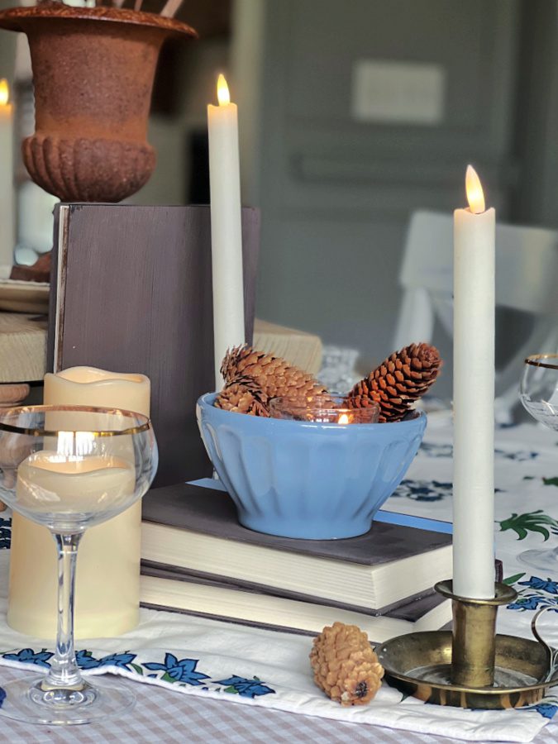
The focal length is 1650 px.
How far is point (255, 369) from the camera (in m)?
1.02
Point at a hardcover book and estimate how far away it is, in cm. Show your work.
Position in the image: (281, 608)
Endpoints: (140, 590), (445, 622)
Size in pixels = √((445 − 140)² + (622 − 590)²) = 307 px
Real size ≈ 18.8 cm
Depth = focal length × real size / size in pixels = 1650 × 18.8 / 307 = 101.0 cm
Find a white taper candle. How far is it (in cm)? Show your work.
Position in the image: (473, 400)
Endpoints: (469, 165), (473, 595)
Size in pixels = √((473 − 469)² + (595 − 165)²) = 430 px
Real size ≈ 23.2 cm
Depth = focal length × real size / size in pixels = 1650 × 23.2 / 430 = 89.0 cm
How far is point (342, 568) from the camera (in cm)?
97.0
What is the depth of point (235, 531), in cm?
101.7
